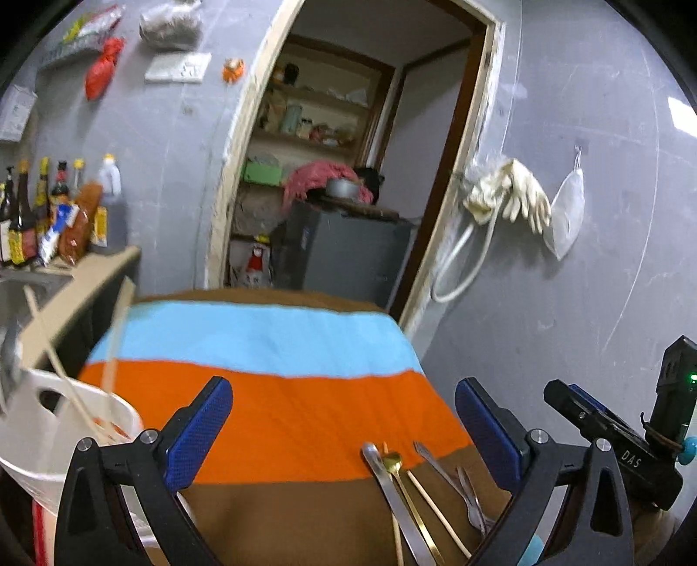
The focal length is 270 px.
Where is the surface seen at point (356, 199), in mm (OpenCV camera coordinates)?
(63, -560, 1375)

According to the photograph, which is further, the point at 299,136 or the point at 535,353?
the point at 299,136

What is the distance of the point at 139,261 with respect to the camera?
58.6cm

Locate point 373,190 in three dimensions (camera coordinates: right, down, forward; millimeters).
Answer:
(198, -753, 1681)

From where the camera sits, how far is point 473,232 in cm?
84.6

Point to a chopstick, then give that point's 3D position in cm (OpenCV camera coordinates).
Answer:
[438, 512], at (9.4, 20.9, 19.5)

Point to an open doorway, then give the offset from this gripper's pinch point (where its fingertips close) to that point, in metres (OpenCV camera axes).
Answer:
[349, 153], offset (0.037, -1.190, 1.703)

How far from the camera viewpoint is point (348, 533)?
16.9 cm

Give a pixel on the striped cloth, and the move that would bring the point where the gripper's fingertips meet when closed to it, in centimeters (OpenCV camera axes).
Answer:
[279,418], offset (-7.2, 9.3, 14.2)

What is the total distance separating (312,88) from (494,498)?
229.1 centimetres

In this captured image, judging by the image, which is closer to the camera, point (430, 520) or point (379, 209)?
point (430, 520)

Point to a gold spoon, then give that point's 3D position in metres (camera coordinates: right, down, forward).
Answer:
(399,470), at (0.060, 0.183, 0.247)

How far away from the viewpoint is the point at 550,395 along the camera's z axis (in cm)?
13.8

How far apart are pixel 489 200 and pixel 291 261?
1.003 meters

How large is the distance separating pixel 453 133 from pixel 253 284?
1.408m

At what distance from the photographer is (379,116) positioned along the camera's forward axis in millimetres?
1629

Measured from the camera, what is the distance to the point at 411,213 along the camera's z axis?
4.402ft

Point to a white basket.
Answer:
(48, 440)

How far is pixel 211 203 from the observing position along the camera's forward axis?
0.600 metres

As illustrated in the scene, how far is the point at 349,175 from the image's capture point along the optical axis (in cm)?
157.8

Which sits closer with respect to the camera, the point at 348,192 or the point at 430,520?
the point at 430,520

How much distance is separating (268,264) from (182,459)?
173.9 centimetres
